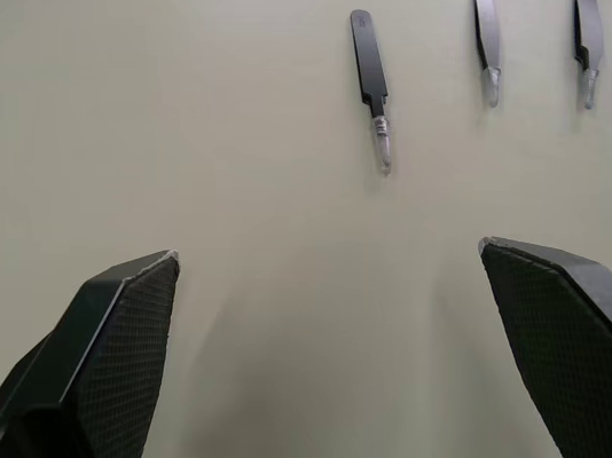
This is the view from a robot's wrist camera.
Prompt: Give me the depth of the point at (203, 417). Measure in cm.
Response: 8.9 cm

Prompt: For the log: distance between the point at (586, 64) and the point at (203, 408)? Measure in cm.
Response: 19.5 cm

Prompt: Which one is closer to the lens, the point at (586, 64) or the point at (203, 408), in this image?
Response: the point at (203, 408)

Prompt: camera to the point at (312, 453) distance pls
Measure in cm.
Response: 9.1 cm

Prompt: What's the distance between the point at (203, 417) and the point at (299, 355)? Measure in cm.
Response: 2.6 cm

